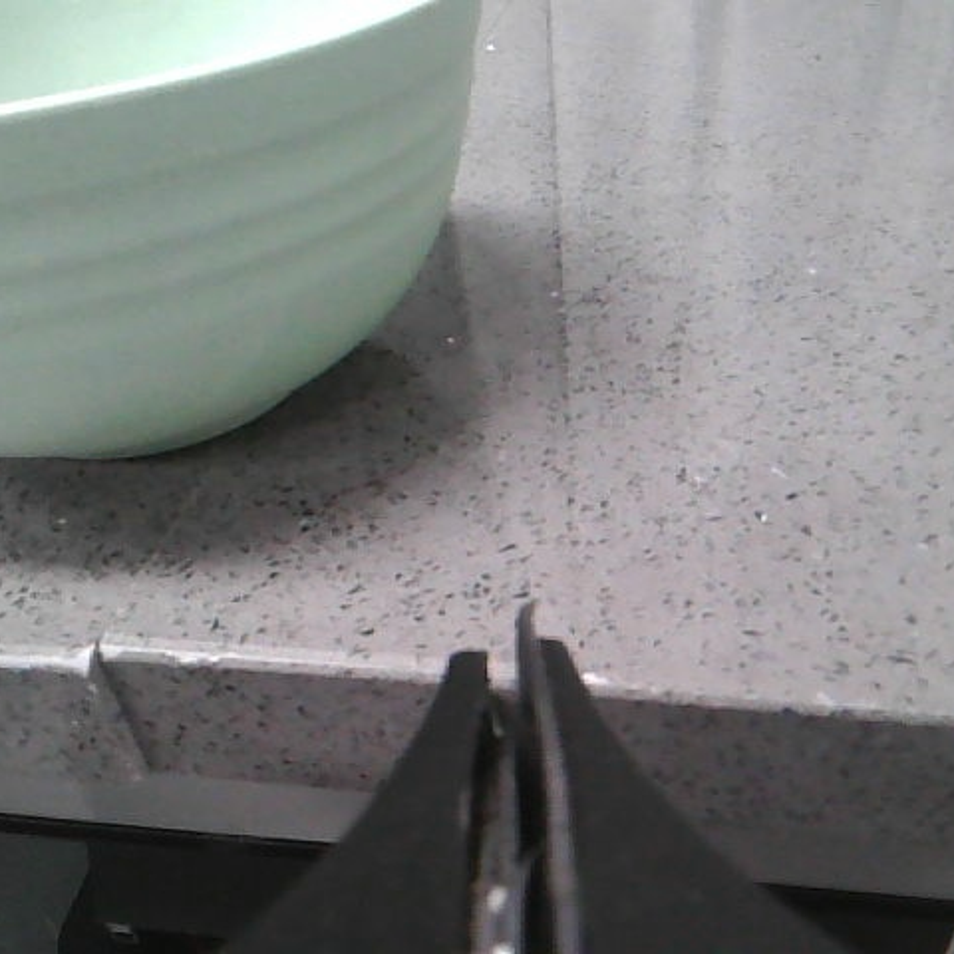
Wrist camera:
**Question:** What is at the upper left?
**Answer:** It is a pale green bowl-like container with ridges around its side.

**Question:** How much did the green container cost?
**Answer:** The photo doesn't show a price, so I can't tell what it cost.

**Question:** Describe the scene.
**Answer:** A pale green container sits on a speckled grey countertop, casting a shadow beside it. A dark gripper points in from the bottom, in front of the counter's chipped front edge. The rest of the visible countertop is mostly clear.

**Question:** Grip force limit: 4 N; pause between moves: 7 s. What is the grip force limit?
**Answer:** The grip force limit is 4 N.

**Question:** Would you say the bowl at 142,259 is less than 2 inches from the gripper's fingertips? Answer yes or no.
**Answer:** no

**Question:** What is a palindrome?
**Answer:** A palindrome is a word or phrase that reads the same forwards and backwards, such as "level".

